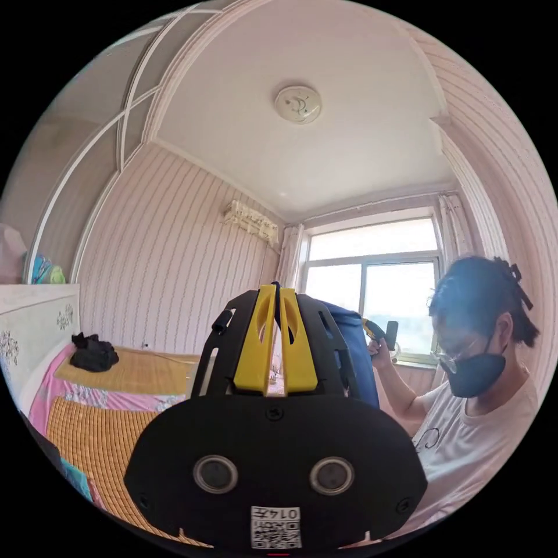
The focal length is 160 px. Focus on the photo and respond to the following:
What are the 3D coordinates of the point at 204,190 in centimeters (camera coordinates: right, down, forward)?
(-106.8, -130.3, 193.4)

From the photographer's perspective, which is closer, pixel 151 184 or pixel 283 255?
pixel 151 184

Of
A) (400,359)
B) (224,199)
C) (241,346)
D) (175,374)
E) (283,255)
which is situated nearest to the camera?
(241,346)

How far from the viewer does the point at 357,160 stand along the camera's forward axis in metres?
1.507

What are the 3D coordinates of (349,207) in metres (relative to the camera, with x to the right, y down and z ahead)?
(1.082, -1.192, 2.273)

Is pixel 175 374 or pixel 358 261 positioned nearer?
pixel 175 374

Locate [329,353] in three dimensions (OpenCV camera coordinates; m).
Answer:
(0.023, 0.033, 0.072)

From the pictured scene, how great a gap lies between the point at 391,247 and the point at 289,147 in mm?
1930

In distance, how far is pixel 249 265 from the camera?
253.2 cm

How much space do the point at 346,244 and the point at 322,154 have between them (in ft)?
4.833

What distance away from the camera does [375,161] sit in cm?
144.2

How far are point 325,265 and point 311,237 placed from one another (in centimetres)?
70.6

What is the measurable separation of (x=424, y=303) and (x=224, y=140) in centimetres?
319.2

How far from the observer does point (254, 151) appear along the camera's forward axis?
1.632m

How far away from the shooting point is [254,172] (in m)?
1.986

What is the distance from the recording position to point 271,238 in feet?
9.032

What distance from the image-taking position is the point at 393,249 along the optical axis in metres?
2.025

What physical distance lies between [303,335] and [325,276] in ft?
9.076

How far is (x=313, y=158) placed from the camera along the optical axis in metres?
1.647

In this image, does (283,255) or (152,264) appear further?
(283,255)

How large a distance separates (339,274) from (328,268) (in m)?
0.225

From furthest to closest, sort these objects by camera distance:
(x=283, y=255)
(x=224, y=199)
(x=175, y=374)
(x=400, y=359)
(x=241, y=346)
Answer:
(x=283, y=255)
(x=224, y=199)
(x=400, y=359)
(x=175, y=374)
(x=241, y=346)

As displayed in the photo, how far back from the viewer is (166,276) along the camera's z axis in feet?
5.569
